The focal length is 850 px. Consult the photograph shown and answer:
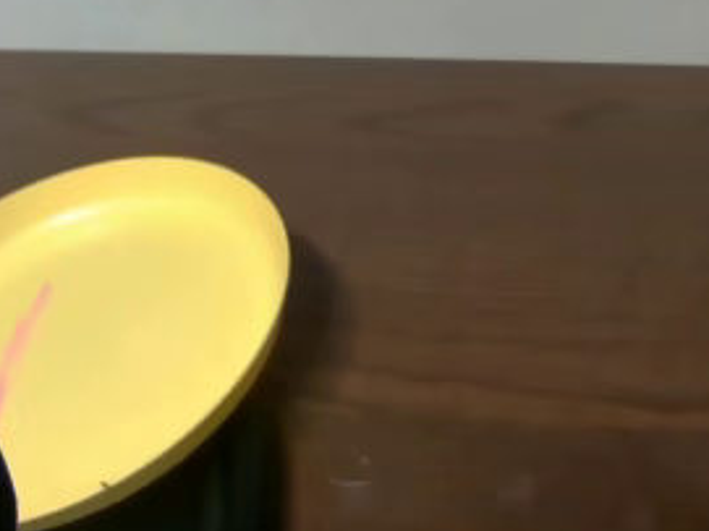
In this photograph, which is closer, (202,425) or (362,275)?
(202,425)

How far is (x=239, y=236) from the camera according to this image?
37.1 cm

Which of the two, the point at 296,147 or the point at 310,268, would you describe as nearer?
the point at 310,268

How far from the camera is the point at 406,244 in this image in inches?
16.65

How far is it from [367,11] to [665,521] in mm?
419

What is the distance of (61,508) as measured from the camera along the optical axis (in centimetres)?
28.1

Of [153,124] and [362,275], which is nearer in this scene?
[362,275]

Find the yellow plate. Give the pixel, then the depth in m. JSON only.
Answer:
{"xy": [74, 333], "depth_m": 0.371}

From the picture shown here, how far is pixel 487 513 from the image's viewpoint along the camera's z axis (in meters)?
0.297

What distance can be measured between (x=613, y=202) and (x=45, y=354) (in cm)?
28.3

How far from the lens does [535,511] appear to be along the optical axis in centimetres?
29.6

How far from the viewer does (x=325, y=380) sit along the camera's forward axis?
13.85 inches

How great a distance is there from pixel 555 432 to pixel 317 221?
0.585 feet

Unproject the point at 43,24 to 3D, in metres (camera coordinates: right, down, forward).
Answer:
(-0.239, -0.186, 0.653)

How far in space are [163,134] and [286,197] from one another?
0.116 m

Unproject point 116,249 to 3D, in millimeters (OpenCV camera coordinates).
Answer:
(-108, -8, 398)

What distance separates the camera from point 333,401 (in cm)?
34.2

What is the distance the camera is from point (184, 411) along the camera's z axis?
319 millimetres
